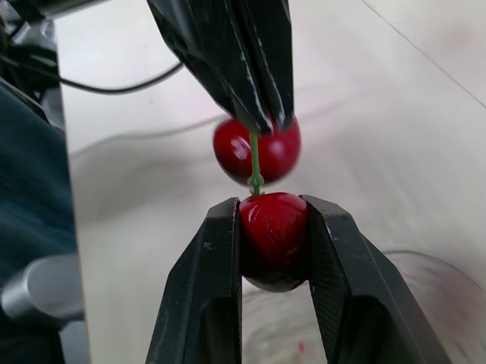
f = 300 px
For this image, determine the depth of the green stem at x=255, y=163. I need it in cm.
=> Approximately 9.1 cm.
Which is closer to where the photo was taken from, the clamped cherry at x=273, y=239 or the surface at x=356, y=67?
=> The clamped cherry at x=273, y=239 is closest.
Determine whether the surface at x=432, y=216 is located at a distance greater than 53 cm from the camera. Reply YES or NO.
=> NO
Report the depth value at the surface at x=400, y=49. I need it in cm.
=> The camera is 31.7 cm from the surface at x=400, y=49.
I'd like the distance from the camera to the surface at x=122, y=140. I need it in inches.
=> About 12.3 in from the camera.
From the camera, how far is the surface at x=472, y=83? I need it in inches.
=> The depth is 11.1 in.
